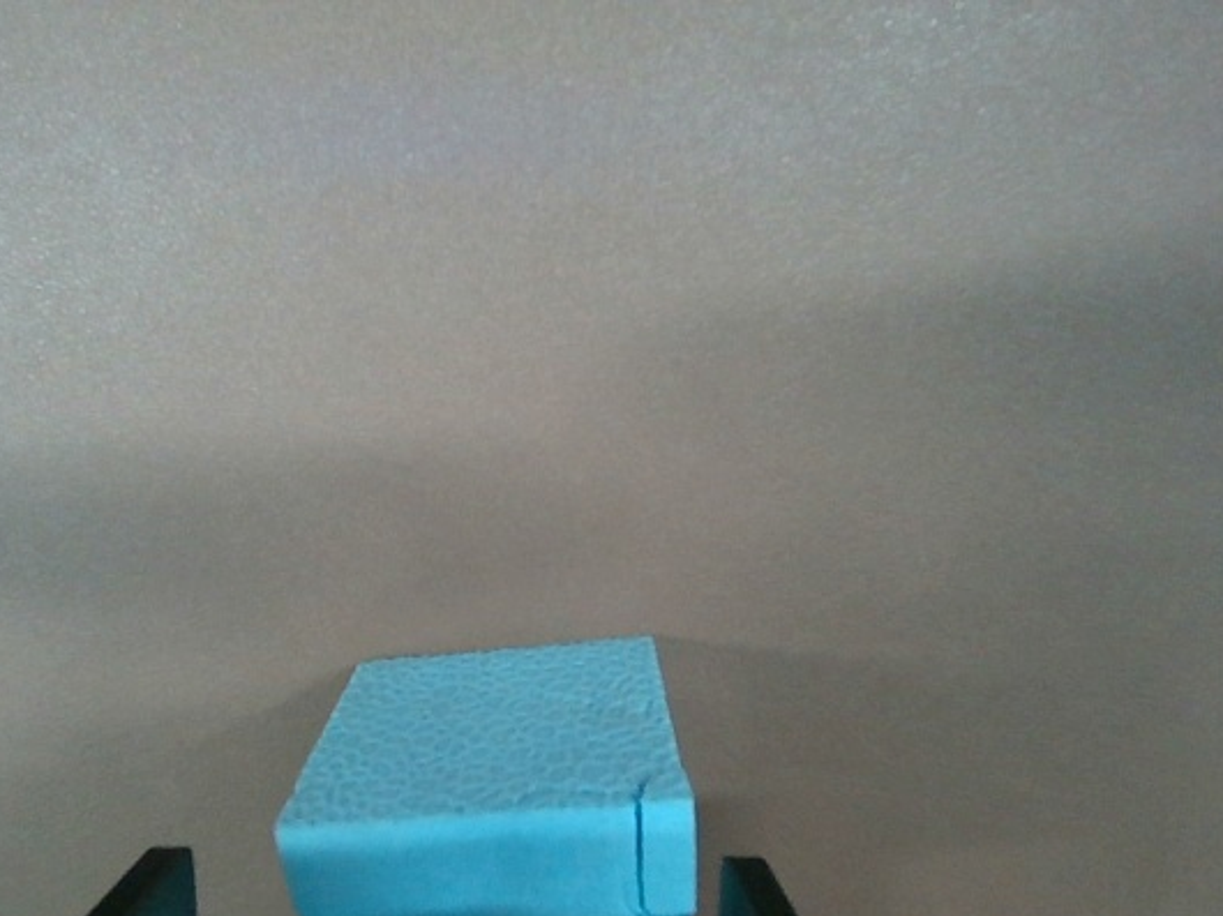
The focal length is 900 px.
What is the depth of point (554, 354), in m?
0.160
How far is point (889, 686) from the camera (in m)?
0.174
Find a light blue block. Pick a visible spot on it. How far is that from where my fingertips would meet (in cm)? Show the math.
Where the fingertips would meet: at (458, 902), depth ≈ 16.4 cm
Light blue block: at (483, 764), depth ≈ 13.6 cm
Forward = object depth - fingertip depth = 13.6 - 16.4 = -2.8 cm
Right of the fingertips ≈ 0.6 cm
Down from the fingertips ≈ -3.2 cm
Total distance = √(forward² + right² + down²) = √((-2.8)² + 0.6² + (-3.2)²) = 4.3 cm
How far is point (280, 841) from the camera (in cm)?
12.4
